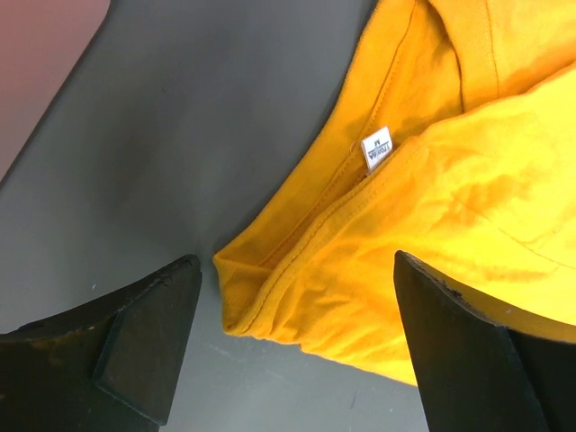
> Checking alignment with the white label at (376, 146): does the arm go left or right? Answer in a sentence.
From the hand's current position, the white label at (376, 146) is to the right.
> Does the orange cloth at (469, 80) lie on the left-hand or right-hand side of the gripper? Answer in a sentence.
With respect to the fingers, the orange cloth at (469, 80) is located on the right.
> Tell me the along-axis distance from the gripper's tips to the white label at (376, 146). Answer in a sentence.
The axial distance from the jaws to the white label at (376, 146) is 4.7 centimetres.
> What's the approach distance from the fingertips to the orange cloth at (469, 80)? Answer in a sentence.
Depth-wise, along the approach, the orange cloth at (469, 80) lies in front of the fingers by 7.7 centimetres.
